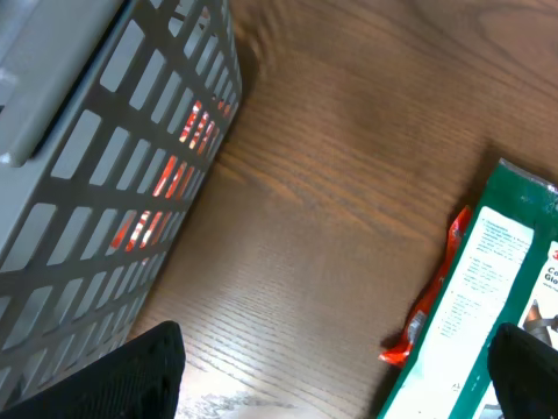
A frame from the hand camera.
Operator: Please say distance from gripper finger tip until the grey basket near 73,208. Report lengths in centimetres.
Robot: 11.9 centimetres
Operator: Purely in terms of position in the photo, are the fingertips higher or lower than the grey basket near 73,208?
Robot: lower
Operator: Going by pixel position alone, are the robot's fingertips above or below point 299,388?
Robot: above
